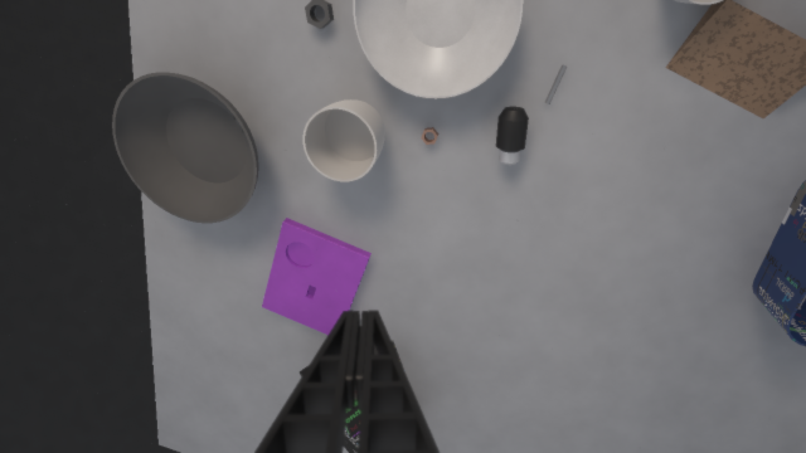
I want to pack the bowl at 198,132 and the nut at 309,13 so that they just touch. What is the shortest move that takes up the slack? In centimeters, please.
9.2
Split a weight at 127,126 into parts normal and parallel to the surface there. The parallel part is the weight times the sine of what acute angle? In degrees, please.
61
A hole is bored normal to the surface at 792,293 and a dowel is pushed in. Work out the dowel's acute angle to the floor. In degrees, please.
0
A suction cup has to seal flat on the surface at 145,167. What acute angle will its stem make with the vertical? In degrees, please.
57
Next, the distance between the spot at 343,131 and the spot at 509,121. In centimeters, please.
14.4
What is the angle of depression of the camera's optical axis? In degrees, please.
60
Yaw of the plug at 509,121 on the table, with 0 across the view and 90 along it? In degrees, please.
90
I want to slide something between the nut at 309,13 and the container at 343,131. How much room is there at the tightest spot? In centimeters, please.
5.7
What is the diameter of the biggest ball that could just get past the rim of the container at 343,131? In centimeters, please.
5.9
